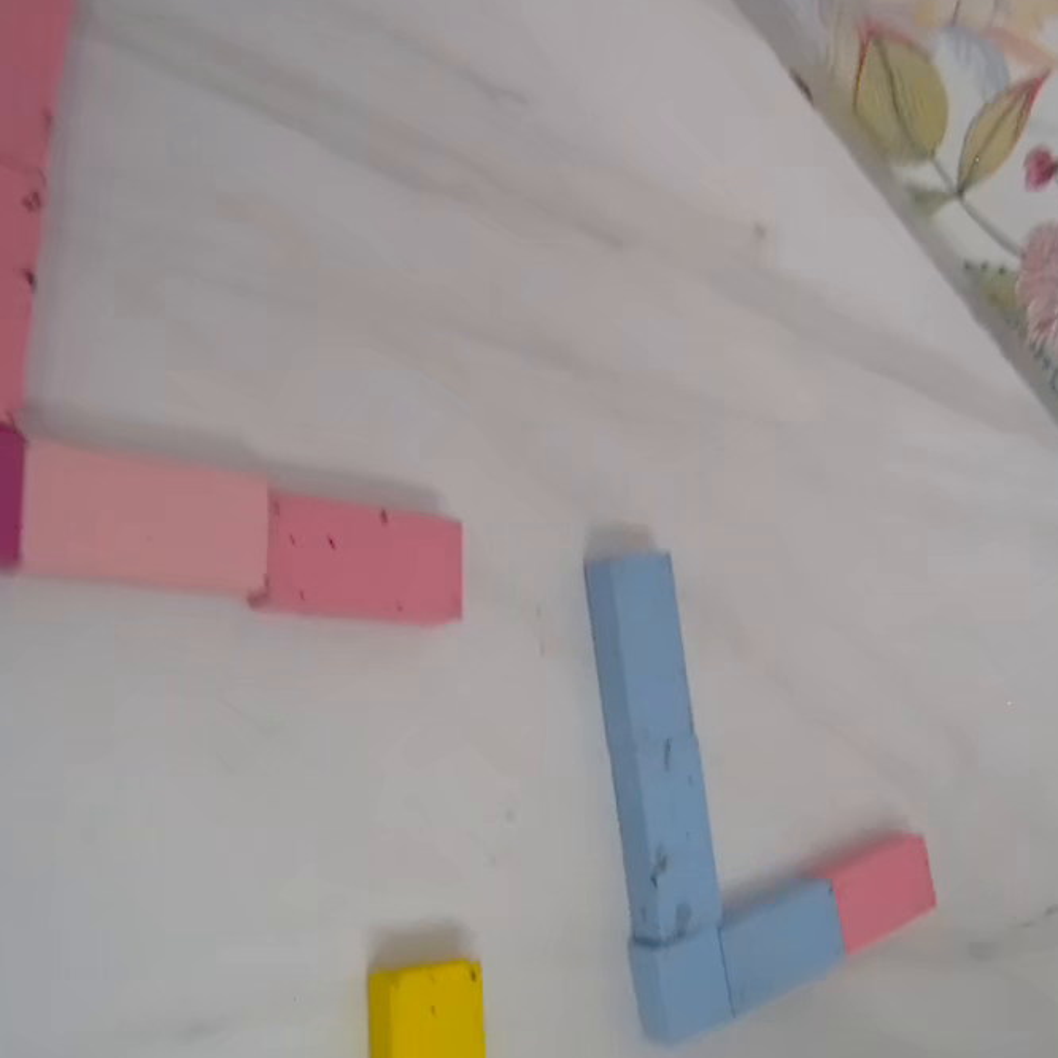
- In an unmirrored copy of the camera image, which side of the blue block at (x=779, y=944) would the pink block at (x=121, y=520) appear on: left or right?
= left
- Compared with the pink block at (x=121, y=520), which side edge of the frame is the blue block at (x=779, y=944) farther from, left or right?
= left
